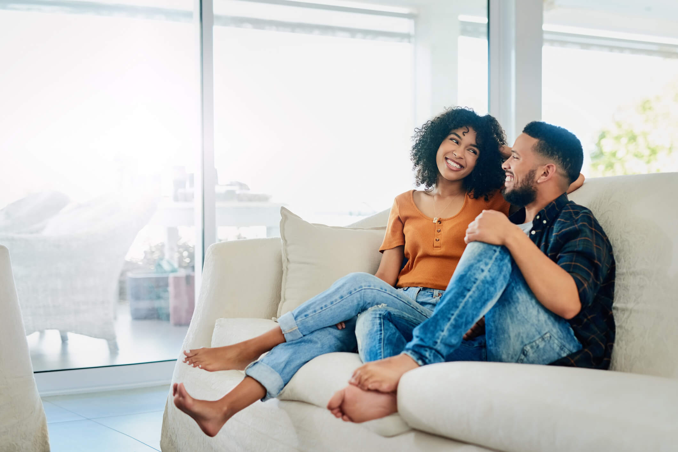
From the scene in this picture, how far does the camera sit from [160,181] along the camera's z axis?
9.87ft

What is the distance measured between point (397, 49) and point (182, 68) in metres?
1.21

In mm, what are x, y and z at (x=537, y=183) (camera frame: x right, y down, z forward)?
(533, -113, 1594)

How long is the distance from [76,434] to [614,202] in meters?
1.95

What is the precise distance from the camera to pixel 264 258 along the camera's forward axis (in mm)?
2104

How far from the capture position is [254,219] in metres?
3.11

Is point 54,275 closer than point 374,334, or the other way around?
point 374,334

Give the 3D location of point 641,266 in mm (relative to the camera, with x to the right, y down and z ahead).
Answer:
(681, 91, 1336)

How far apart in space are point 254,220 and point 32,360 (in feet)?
4.10

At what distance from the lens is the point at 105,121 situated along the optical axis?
2920 mm

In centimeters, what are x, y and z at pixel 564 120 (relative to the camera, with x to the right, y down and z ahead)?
(138, -64, 362)

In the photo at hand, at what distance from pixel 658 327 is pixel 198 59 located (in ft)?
8.15

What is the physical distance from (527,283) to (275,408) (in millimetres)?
707

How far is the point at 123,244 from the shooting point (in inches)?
116

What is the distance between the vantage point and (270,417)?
1.54 metres

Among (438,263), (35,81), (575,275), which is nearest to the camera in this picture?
(575,275)

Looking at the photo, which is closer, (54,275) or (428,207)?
(428,207)

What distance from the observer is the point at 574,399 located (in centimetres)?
95

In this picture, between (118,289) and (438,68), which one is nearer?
(118,289)

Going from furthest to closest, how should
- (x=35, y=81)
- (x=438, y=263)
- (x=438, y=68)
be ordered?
(x=438, y=68), (x=35, y=81), (x=438, y=263)

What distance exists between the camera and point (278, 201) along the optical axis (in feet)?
10.3

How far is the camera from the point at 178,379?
190 centimetres

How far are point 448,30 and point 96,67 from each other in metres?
1.96
